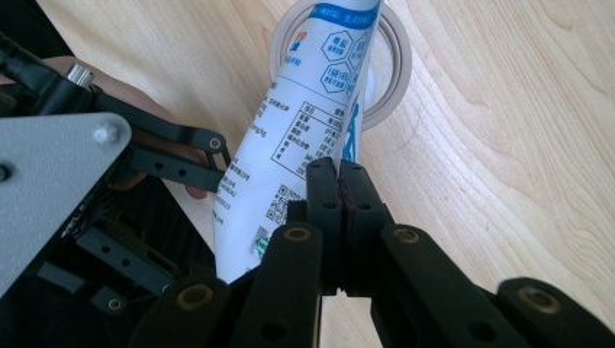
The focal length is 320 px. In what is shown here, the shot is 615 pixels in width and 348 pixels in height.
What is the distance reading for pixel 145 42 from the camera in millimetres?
252

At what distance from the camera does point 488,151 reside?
27.2 centimetres

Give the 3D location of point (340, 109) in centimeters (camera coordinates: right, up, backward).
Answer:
(1.4, 2.7, -12.8)

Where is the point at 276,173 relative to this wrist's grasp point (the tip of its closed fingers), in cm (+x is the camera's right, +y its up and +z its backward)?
(-2.2, 0.9, -2.6)

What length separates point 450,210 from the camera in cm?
27.6

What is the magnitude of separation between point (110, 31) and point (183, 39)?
0.058 m

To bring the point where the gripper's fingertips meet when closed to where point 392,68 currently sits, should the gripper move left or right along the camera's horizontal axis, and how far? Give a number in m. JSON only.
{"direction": "right", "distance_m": 0.039}

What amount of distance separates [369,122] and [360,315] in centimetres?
18.9

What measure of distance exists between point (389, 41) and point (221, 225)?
133mm

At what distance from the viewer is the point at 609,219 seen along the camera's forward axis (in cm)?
28.4

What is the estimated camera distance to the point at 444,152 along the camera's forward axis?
27.1cm

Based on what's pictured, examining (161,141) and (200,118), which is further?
(200,118)

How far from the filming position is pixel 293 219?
0.088 meters

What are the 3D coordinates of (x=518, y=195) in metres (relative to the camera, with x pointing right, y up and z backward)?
(0.189, -0.018, -0.278)

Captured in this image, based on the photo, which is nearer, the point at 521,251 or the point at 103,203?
the point at 103,203

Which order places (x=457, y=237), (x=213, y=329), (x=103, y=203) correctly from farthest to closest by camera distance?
(x=457, y=237)
(x=103, y=203)
(x=213, y=329)

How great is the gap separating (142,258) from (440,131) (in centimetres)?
23.9

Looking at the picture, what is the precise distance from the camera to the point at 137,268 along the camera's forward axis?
0.144 metres

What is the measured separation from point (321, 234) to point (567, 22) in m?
0.322

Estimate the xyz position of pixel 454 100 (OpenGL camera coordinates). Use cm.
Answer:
(12.6, 6.3, -26.6)

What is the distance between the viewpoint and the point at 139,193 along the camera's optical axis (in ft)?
0.961

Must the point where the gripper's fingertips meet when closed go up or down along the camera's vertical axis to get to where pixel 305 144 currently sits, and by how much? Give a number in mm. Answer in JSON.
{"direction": "up", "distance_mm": 21}

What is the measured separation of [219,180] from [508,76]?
0.257 m

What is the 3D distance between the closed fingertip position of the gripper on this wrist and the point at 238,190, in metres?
0.050

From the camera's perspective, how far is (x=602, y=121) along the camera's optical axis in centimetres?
27.4

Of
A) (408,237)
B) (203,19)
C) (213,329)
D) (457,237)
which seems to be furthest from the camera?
(457,237)
